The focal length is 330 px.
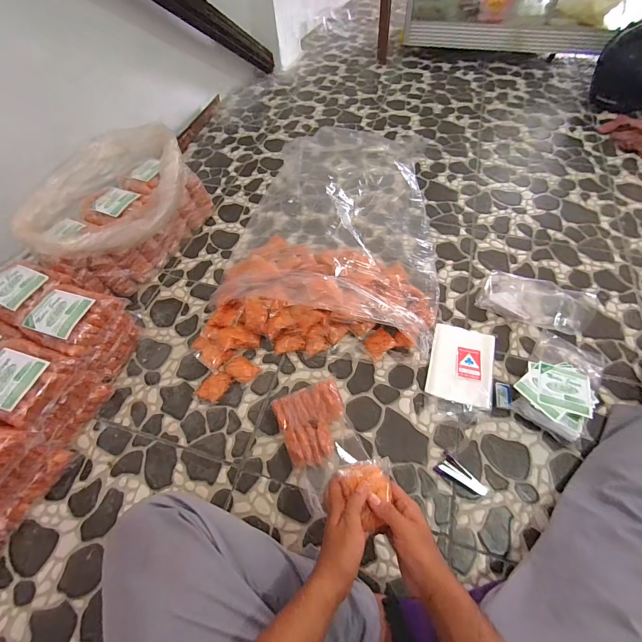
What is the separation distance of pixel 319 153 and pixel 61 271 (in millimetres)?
889

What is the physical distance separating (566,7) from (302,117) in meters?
1.16

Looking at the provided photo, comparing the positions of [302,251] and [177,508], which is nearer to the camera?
[177,508]

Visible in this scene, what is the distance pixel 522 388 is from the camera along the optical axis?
0.68 meters

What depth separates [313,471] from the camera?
2.120 feet

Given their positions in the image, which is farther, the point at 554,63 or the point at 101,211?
the point at 554,63

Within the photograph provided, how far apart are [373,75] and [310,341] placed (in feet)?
4.83

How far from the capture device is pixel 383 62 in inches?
63.97

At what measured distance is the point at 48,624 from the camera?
53.3 centimetres

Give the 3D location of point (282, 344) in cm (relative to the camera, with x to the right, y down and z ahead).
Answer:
(-9.2, 5.6, 79.7)

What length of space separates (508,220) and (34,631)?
137.7 centimetres

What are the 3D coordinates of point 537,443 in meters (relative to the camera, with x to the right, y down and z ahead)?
(0.435, 0.245, 0.667)

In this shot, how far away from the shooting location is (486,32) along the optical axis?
1555 mm

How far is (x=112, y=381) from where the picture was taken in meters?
0.73

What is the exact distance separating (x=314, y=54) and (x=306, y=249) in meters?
1.38

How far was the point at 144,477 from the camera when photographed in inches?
25.84

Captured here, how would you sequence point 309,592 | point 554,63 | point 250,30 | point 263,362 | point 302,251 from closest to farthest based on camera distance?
point 309,592 < point 263,362 < point 302,251 < point 250,30 < point 554,63

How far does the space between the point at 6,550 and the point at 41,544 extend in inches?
2.13

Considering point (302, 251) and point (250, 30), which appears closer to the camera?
point (302, 251)

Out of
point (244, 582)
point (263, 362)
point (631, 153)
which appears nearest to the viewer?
point (244, 582)

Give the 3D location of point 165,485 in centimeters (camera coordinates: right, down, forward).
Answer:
(-30.1, 31.8, 64.3)

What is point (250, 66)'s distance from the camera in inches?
60.84

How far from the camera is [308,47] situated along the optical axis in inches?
67.36
